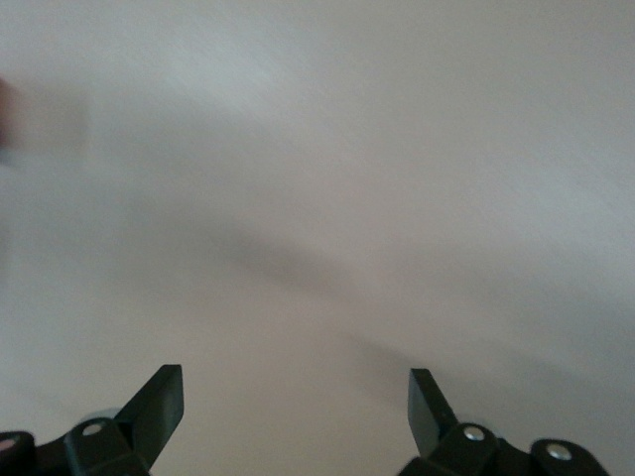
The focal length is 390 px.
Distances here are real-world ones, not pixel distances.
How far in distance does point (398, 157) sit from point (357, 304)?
10.6cm

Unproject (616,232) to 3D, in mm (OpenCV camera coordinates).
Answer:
(183, -6, 236)

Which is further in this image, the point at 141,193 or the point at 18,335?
the point at 18,335

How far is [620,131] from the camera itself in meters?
0.226

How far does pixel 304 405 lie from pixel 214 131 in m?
0.216

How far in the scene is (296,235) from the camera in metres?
0.275

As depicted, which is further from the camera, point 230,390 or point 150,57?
point 230,390

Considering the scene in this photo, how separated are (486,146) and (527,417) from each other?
189 millimetres

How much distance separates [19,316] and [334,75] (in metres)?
0.337

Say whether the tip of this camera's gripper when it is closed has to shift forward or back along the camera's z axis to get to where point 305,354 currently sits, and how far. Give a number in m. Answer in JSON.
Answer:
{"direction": "forward", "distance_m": 0.125}

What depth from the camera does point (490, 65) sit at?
233 millimetres

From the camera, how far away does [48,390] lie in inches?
13.52

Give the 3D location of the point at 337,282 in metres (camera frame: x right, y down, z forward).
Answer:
(0.012, 0.028, 0.275)

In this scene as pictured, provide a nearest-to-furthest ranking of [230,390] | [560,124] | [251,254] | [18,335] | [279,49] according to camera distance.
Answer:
[560,124], [279,49], [251,254], [230,390], [18,335]

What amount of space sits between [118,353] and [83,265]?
0.079 metres

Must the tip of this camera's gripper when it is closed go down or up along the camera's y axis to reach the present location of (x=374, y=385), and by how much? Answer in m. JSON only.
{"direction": "down", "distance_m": 0.043}

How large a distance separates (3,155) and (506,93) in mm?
381

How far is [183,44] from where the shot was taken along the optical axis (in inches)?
10.51

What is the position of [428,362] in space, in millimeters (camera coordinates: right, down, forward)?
(76, 85, 272)

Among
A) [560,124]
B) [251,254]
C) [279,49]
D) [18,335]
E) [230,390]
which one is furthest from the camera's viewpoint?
[18,335]

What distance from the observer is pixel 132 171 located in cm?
29.1

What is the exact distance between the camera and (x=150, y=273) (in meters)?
0.303

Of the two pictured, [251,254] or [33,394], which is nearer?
[251,254]

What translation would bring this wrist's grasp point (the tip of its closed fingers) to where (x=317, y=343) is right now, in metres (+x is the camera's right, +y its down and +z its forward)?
(0.008, 0.013, 0.122)

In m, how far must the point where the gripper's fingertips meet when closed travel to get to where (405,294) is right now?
0.127

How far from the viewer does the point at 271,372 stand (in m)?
0.297

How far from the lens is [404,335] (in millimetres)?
272
